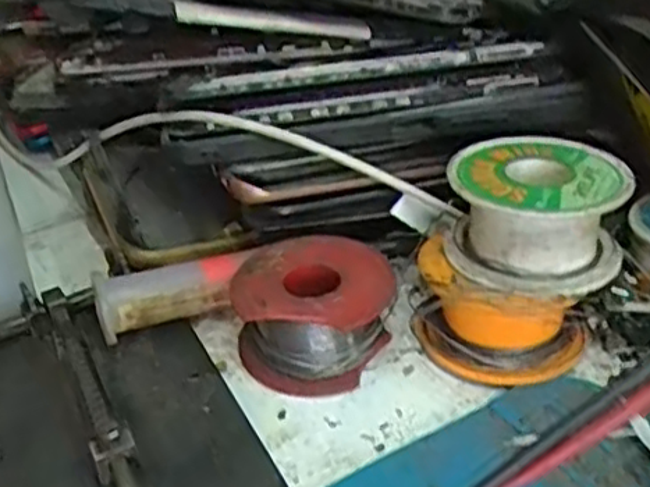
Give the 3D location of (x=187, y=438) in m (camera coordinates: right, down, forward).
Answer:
(-0.040, 0.057, 0.241)

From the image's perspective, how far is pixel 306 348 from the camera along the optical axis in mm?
263

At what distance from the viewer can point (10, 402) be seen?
257mm

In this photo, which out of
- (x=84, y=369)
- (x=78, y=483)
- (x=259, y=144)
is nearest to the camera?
(x=78, y=483)

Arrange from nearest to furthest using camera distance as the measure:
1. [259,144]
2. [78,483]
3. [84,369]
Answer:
[78,483]
[84,369]
[259,144]

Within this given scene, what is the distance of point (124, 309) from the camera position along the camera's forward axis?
0.27 m

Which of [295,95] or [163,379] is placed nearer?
[163,379]

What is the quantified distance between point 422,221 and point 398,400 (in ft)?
0.24

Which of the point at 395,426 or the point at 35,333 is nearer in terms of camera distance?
the point at 395,426

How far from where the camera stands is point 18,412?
0.25 meters

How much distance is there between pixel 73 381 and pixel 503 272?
13.8 cm

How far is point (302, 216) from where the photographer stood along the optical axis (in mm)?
297

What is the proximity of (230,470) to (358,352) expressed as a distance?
2.25 inches

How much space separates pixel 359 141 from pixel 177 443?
130 mm

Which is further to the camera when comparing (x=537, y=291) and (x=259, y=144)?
(x=259, y=144)

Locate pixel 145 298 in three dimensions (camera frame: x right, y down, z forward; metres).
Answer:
(-0.059, 0.018, 0.271)

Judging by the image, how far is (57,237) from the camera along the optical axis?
349 millimetres

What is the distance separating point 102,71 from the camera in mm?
354

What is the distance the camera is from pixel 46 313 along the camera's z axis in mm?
286

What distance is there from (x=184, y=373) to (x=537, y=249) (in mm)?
117

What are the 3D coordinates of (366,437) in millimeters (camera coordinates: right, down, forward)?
(12, 57, 243)

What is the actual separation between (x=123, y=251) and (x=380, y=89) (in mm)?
111

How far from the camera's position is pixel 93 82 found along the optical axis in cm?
36.9
